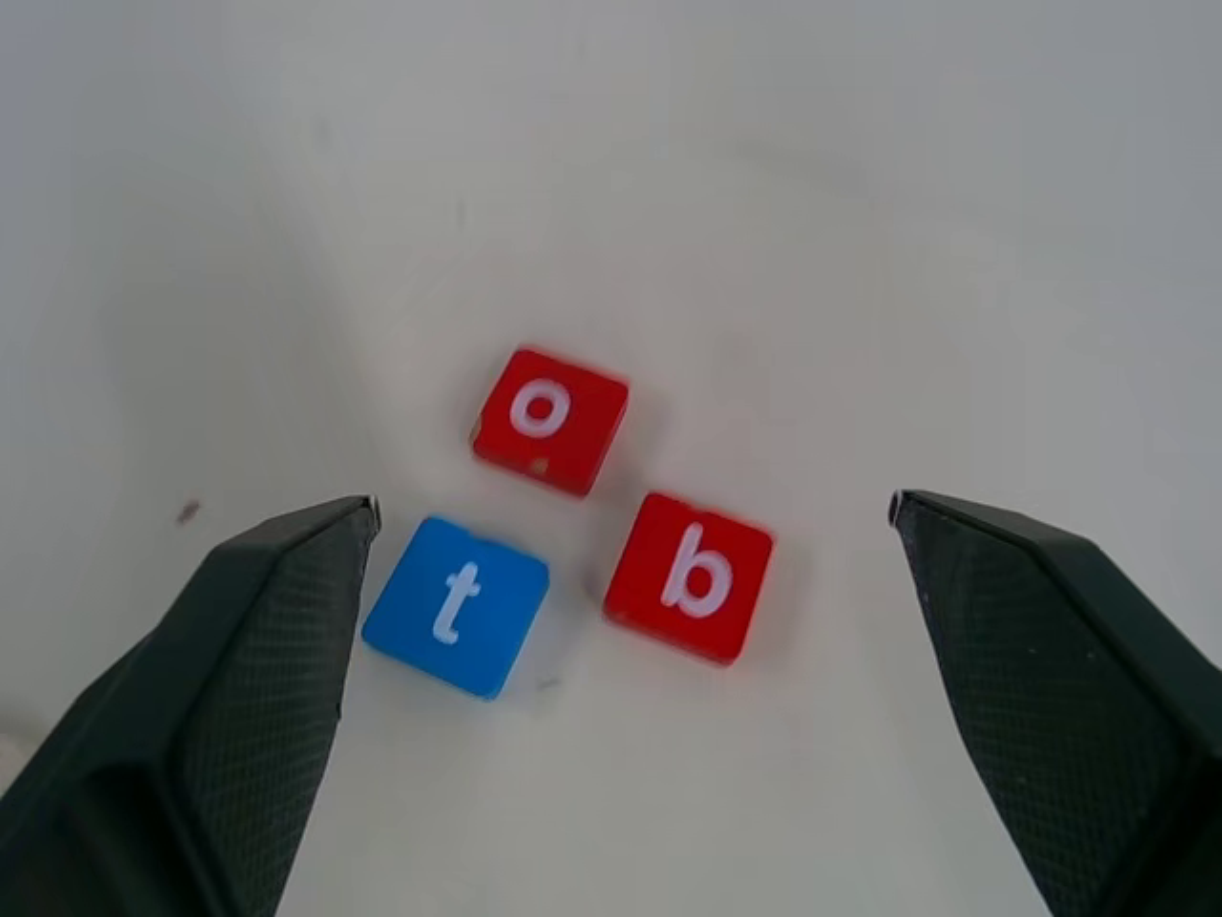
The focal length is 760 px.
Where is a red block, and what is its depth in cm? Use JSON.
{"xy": [690, 574], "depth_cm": 16.9}
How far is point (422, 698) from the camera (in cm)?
16.9
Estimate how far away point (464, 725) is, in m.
0.17
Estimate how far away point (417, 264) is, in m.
0.22
